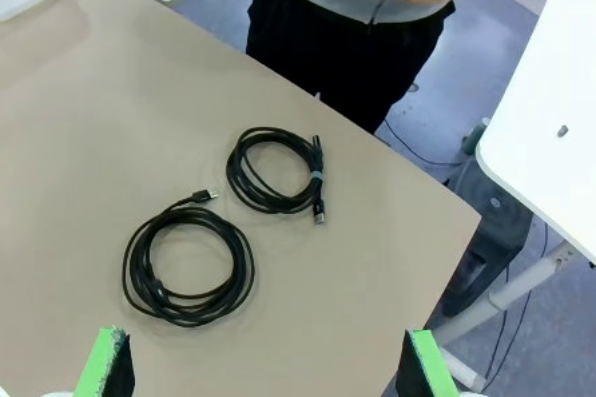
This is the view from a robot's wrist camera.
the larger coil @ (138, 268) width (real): 16 cm
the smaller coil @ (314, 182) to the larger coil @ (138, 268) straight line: 25 cm
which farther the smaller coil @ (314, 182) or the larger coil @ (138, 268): the smaller coil
